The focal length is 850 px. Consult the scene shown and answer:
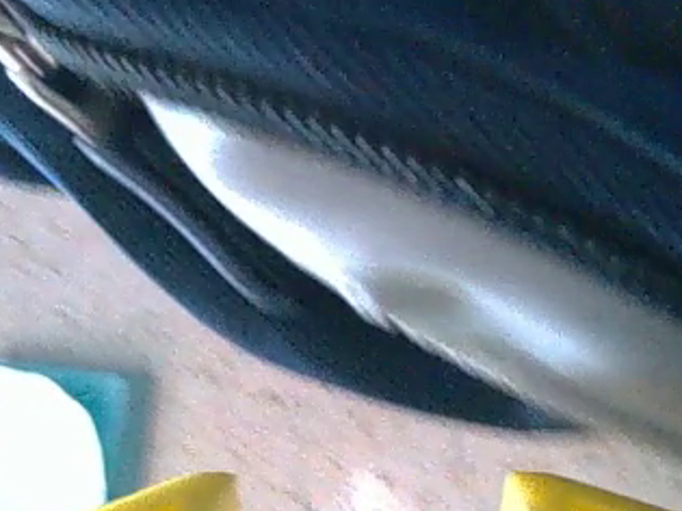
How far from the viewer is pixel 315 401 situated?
21.6 centimetres

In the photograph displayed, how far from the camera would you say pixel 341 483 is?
0.680 feet

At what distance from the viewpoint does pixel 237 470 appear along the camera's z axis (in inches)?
8.91

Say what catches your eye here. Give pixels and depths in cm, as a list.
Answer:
- blue square [31,453]: 25.0 cm

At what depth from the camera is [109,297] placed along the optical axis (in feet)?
0.873

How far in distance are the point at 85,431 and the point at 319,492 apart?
0.069m

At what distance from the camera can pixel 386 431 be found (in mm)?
202

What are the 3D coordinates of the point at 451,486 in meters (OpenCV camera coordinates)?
(0.025, 0.051, 0.191)

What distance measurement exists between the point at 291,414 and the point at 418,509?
4.3cm

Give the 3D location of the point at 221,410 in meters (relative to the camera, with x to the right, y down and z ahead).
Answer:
(-0.032, 0.041, 0.233)

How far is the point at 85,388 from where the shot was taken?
0.244m

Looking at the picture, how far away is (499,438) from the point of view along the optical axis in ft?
0.611

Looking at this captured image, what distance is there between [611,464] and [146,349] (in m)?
0.139

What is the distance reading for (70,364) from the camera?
0.886 feet
